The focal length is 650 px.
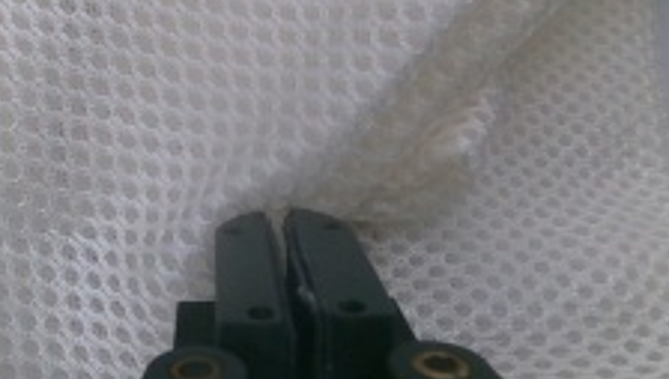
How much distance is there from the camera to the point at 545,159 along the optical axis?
5.39 inches

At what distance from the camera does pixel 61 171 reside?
0.323 ft

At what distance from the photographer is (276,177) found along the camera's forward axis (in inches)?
4.10

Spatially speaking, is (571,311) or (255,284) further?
(571,311)

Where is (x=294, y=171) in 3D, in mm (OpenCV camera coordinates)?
(-7, -3, 104)

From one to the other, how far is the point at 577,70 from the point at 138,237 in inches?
4.00

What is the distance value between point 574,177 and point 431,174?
0.033 m

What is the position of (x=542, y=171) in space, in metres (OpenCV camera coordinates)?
(0.039, -0.003, 0.135)

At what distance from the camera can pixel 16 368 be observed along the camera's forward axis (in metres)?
0.088

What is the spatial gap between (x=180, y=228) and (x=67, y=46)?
3.6cm

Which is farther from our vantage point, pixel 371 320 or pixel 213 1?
pixel 213 1

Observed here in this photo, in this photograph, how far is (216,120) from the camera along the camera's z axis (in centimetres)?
10.5

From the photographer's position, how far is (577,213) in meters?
0.129

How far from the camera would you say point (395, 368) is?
6.9 cm

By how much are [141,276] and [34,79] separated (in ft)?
0.119

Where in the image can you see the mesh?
[37, 94]

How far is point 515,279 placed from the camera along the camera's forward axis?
117mm

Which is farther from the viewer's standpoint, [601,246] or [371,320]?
[601,246]
